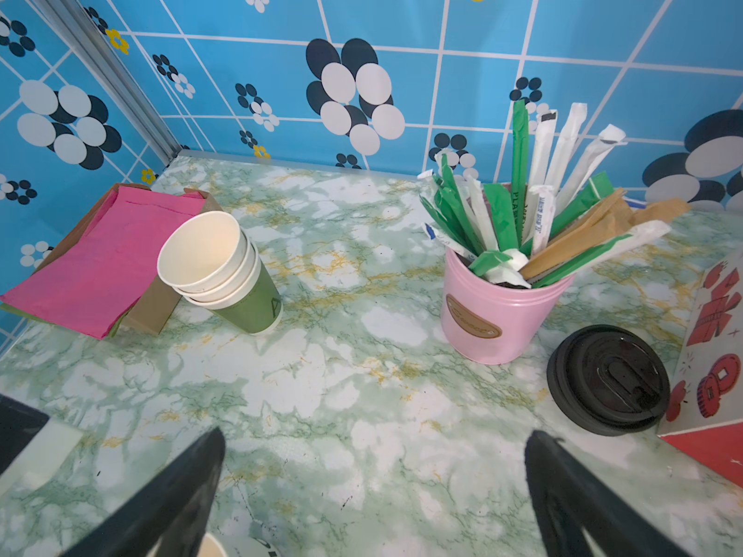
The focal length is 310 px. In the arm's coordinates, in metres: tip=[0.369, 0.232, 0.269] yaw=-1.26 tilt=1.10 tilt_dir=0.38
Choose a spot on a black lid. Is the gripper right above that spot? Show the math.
Black lid: at (608, 381)
Where the gripper would land: (399, 494)
Error right in the picture: about 0.198 m
Error up in the picture: about 0.081 m
Picture right, in the arm's axes = (cos(yaw), sin(yaw)) = (cos(-1.26), sin(-1.26)) = (0.306, -0.952)
Picture up, in the arm's axes = (-sin(yaw), cos(yaw)) = (0.952, 0.306)
Move = error right * picture right + error up * picture up = 0.198 * (0.306, -0.952) + 0.081 * (0.952, 0.306) = (0.138, -0.164) m
New position = tip + move = (0.369, 0.232) + (0.138, -0.164) = (0.507, 0.068) m
Length of the move = sqrt(0.138^2 + (-0.164)^2) = 0.214 m
Lined up (within 0.02 m)? 0.214 >= 0.02, so no
